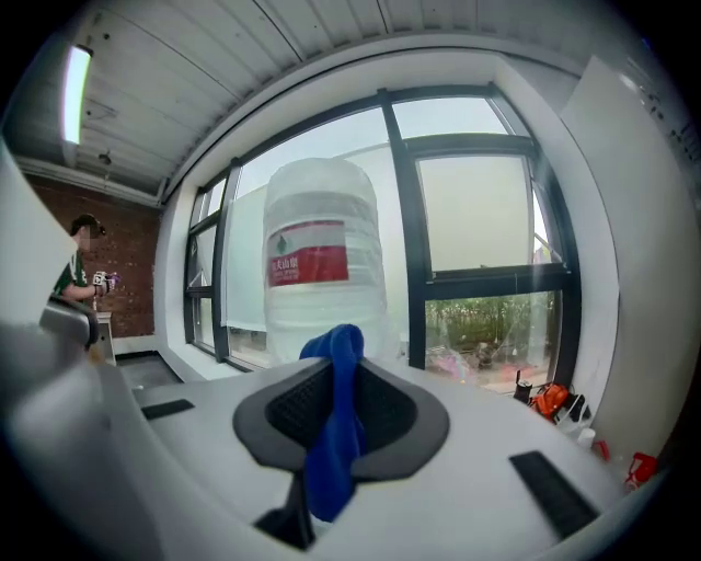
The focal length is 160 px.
Input: The spot at pixel (272, 321) is how far from the camera, in millimetres? Roughly is fine. Format: JSON
Output: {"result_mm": 285}
Input: Quick one: depth of the bottle at (323, 258), in millimetres? Roughly is fine. Format: JSON
Output: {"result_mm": 251}
Input: Nearer to camera: the spot at pixel (282, 129), or the spot at pixel (395, 186)? Format: JSON
Output: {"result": "spot at pixel (395, 186)"}
Input: Camera-to-spot at pixel (402, 242) range, in millimetres? Roughly is fine. Format: JSON
Output: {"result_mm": 862}
Input: Is the spot at pixel (363, 294) more remote from the camera than the spot at pixel (426, 255)? Format: JSON
Output: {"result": false}
Input: Measure how far the spot at pixel (402, 242) and the bottle at (323, 258) are from each other. (in millimetres) Roughly is fine. Format: JSON
Output: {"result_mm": 711}
